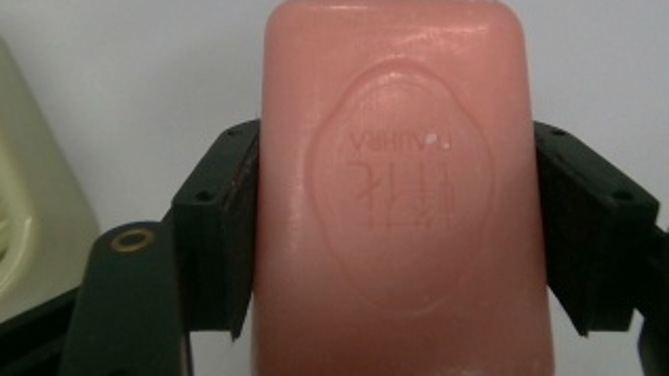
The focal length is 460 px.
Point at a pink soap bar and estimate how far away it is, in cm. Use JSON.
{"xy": [402, 279], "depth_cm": 7.6}
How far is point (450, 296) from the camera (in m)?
0.07
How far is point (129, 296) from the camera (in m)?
0.06
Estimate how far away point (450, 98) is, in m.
0.08
